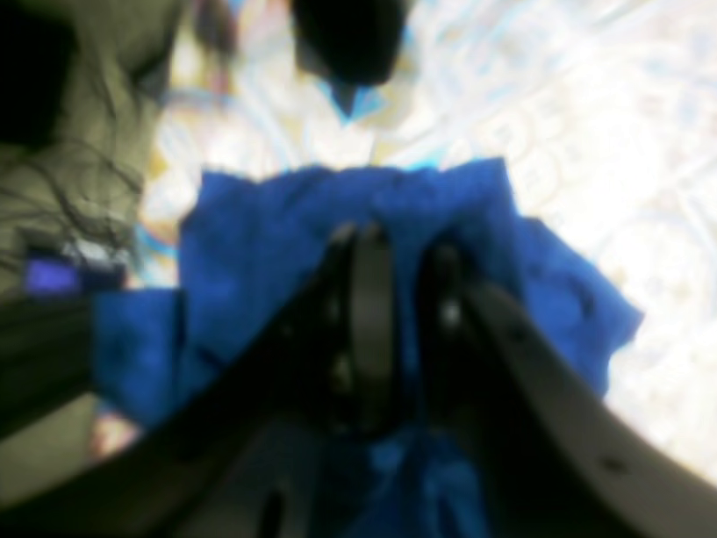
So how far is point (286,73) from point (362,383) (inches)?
7.9 in.
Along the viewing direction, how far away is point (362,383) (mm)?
94 mm.
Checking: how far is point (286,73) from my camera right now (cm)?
25.0 cm.
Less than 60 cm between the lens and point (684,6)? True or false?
True.
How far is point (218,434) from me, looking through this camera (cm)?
6.3 cm.
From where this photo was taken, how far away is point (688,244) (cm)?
26.1 cm.
